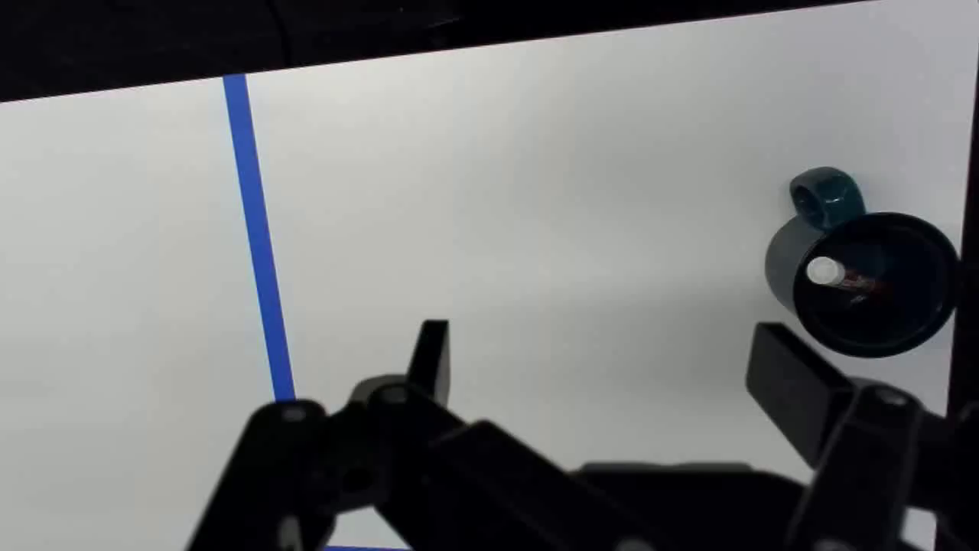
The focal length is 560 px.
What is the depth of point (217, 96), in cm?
53.0
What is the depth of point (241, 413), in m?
0.604
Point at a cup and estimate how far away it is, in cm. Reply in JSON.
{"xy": [872, 316], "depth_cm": 42.0}
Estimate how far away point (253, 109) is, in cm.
52.7
